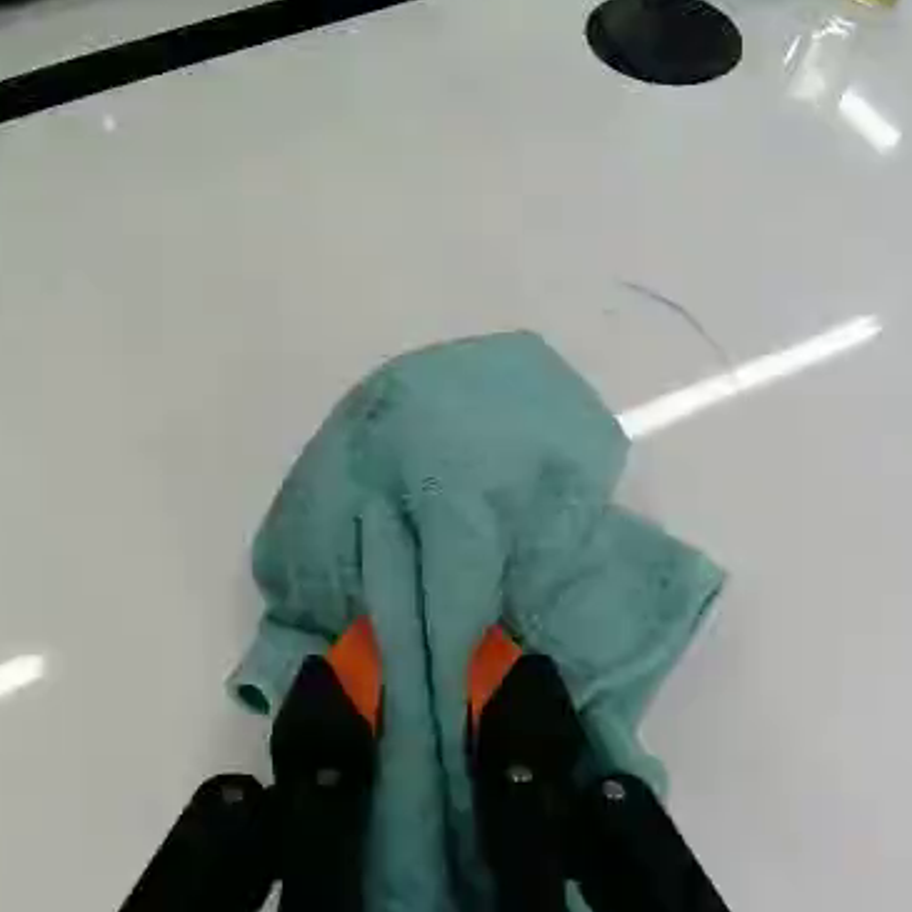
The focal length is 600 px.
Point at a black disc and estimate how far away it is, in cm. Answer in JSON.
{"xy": [665, 38], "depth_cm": 34.3}
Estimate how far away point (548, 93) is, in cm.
32.7
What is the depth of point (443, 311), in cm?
27.1
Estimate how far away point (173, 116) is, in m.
0.32
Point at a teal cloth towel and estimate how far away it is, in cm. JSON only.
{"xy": [443, 508], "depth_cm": 14.8}
